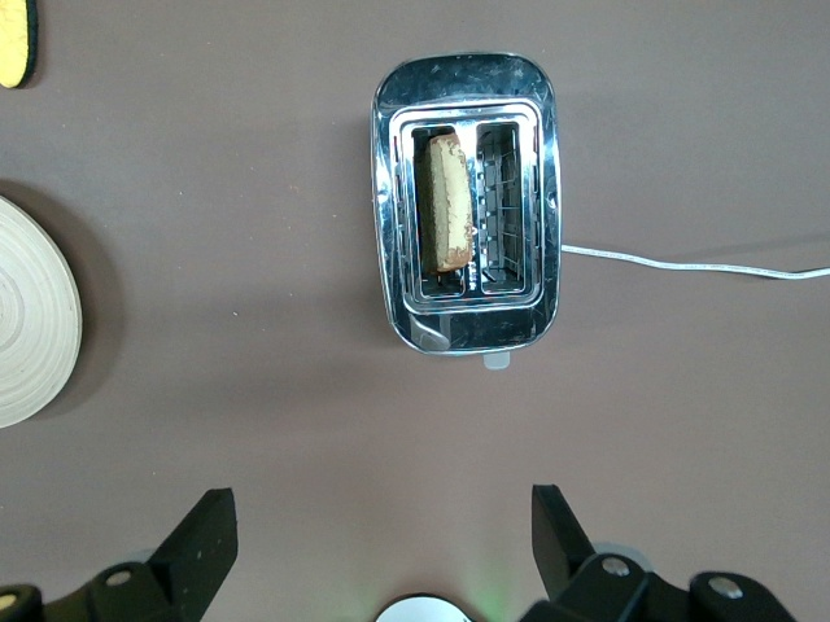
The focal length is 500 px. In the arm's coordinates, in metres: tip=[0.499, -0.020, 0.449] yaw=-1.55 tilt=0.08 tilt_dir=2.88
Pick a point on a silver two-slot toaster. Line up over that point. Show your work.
Silver two-slot toaster: at (502, 227)
Where the gripper would land: (409, 321)
Offset right in the picture ≈ 0.095 m
Offset up in the picture ≈ 0.076 m
Picture right, in the arm's axes = (cos(yaw), sin(yaw)) = (cos(-1.55), sin(-1.55)) = (0.021, -1.000)
Picture up, in the arm's axes = (-sin(yaw), cos(yaw)) = (1.000, 0.021)
Move = offset right × picture right + offset up × picture up = 0.095 × (0.021, -1.000) + 0.076 × (1.000, 0.021) = (0.078, -0.093) m
New position = tip + move = (0.499, -0.020) + (0.078, -0.093) = (0.577, -0.113) m
Length of the move = √(0.078² + (-0.093)²) = 0.121 m
Already lined up (within 0.02 m)? 0.121 ≥ 0.02, so no
